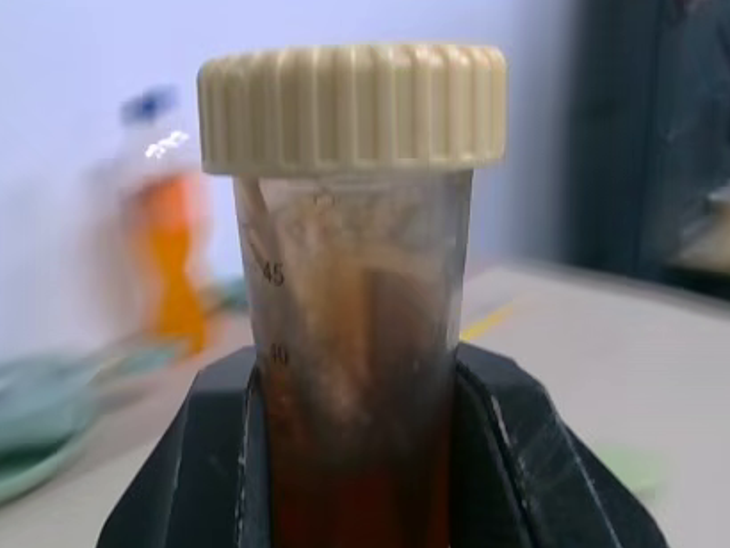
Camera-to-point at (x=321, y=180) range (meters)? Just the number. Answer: 0.071
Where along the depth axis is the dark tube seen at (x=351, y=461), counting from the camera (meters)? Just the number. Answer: 0.079
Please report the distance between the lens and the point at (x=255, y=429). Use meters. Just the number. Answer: 0.076
